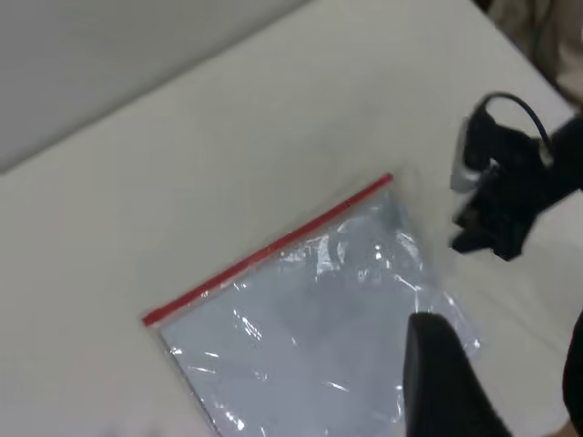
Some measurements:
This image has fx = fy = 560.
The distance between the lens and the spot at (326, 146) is 69.0 cm.
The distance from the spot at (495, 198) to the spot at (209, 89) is 35.6 cm.
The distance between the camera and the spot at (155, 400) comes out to 53.3 cm.
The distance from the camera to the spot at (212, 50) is 68.7 cm.
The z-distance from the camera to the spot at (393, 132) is 71.6 cm.
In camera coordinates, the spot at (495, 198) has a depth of 50.5 cm.
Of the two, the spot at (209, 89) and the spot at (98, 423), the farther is the spot at (209, 89).
